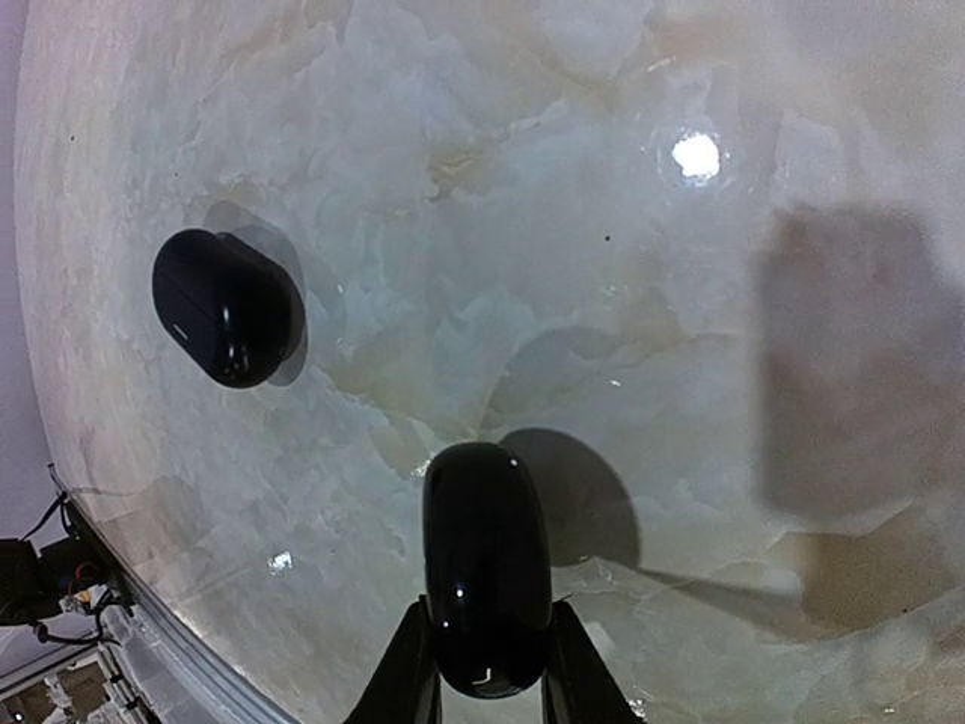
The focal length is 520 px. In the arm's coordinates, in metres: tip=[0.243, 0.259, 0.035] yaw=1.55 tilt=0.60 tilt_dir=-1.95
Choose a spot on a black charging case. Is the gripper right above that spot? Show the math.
Black charging case: pixel (226, 300)
Going straight down, the gripper lands at: (550, 559)
Error right in the image ≈ -0.086 m
Error up in the image ≈ 0.060 m
Image right, in the arm's axes = (cos(yaw), sin(yaw)) = (cos(1.55), sin(1.55)) = (0.021, 1.000)
Image up, in the arm's axes = (-sin(yaw), cos(yaw)) = (-1.000, 0.021)
Move = error right · image right + error up · image up = -0.086 · (0.021, 1.000) + 0.060 · (-1.000, 0.021) = (-0.062, -0.085) m
Goal = tip + move = (0.243, 0.259) + (-0.062, -0.085) = (0.181, 0.174) m
Distance to move = √((-0.062)² + (-0.085)²) = 0.105 m
Lined up (within 0.02 m)? 0.105 ≥ 0.02, so no
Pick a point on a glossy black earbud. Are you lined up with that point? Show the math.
Glossy black earbud: pixel (487, 557)
Going straight down, the gripper lands at: (550, 559)
Error right in the image ≈ 0.006 m, after correcting for the viewing angle (in raw pixels, the point is left of the landing spot)
Error up in the image ≈ 0.026 m
Image right, in the arm's axes = (cos(yaw), sin(yaw)) = (cos(1.55), sin(1.55)) = (0.021, 1.000)
Image up, in the arm's axes = (-sin(yaw), cos(yaw)) = (-1.000, 0.021)
Move = error right · image right + error up · image up = 0.006 · (0.021, 1.000) + 0.026 · (-1.000, 0.021) = (-0.026, 0.007) m
Goal = tip + move = (0.243, 0.259) + (-0.026, 0.007) = (0.217, 0.266) m
Distance to move = √((-0.026)² + 0.007²) = 0.027 m
Lined up (within 0.02 m)? 0.027 ≥ 0.02, so no
